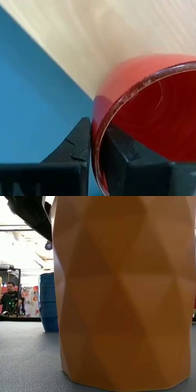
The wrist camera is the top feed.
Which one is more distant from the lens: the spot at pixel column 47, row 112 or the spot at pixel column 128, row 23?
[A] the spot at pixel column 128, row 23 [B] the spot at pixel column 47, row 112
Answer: B
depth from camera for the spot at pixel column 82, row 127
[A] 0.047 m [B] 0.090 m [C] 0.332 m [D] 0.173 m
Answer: B
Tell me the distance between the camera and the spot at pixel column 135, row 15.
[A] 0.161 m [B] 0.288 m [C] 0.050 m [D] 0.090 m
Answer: A
